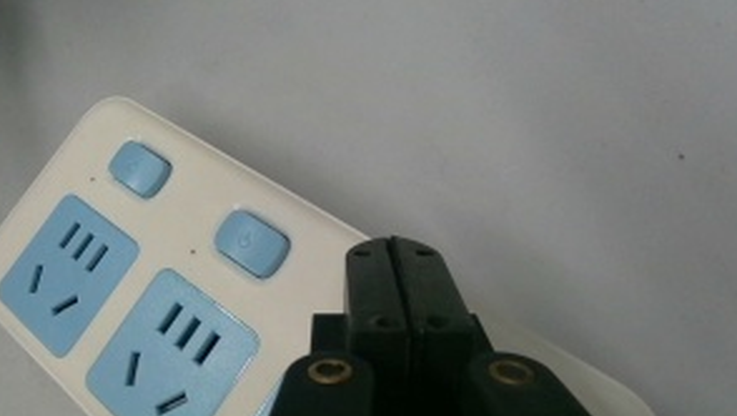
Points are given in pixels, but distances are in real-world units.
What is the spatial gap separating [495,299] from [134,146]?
10.3cm

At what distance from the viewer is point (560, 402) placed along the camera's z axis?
63mm

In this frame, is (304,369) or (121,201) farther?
(121,201)

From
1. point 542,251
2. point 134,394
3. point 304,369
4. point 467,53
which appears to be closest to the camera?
point 304,369

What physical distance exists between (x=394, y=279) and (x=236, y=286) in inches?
1.95

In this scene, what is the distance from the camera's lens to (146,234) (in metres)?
0.134

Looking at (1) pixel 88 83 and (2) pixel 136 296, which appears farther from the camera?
(1) pixel 88 83

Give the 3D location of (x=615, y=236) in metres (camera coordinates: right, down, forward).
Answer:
(0.060, 0.007, 0.136)

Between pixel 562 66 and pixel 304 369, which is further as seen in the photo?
pixel 562 66

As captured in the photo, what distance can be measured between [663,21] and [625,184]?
0.049m

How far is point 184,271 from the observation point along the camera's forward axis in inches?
5.01

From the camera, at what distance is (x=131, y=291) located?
12.9cm

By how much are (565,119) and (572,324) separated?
5.5 centimetres

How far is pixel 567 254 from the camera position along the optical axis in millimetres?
137

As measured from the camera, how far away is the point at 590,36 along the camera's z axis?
15.8 centimetres

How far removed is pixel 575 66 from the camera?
15.6 centimetres

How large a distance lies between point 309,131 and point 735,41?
0.115 metres

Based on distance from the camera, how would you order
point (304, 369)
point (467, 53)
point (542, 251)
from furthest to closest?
1. point (467, 53)
2. point (542, 251)
3. point (304, 369)

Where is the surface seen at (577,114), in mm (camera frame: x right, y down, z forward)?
(55, -25, 150)

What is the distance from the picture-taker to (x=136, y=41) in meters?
0.206

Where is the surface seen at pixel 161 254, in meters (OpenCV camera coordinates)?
(-0.051, 0.011, 0.131)

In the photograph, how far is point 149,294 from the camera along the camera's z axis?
127mm

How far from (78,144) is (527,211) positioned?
0.126m
